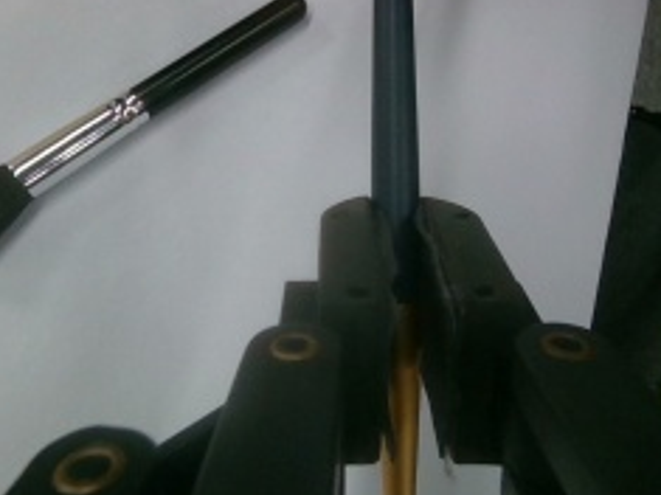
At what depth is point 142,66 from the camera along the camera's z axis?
0.22 meters

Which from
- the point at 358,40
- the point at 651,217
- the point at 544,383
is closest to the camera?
the point at 544,383

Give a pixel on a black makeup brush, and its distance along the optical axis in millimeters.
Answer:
[111, 127], 198 millimeters

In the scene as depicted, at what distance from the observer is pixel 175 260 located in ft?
0.64

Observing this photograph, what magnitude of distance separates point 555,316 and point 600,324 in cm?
9.0

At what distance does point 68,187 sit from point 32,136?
0.077 ft

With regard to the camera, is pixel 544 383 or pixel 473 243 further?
pixel 473 243

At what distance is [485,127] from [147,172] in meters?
0.12

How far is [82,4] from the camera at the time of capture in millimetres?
223

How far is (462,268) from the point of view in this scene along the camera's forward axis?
0.245ft

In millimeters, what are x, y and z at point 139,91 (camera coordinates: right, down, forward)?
(-64, -52, 201)

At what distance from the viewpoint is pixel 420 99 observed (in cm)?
22.4

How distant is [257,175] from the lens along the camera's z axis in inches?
8.17

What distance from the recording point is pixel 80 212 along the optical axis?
19.7 centimetres

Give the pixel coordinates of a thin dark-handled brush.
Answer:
(392,43)

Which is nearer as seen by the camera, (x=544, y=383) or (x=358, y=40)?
(x=544, y=383)

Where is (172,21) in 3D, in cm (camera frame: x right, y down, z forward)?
(-5.9, -8.5, 22.4)

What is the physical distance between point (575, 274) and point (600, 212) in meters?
0.03

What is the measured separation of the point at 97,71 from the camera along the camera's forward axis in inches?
8.42
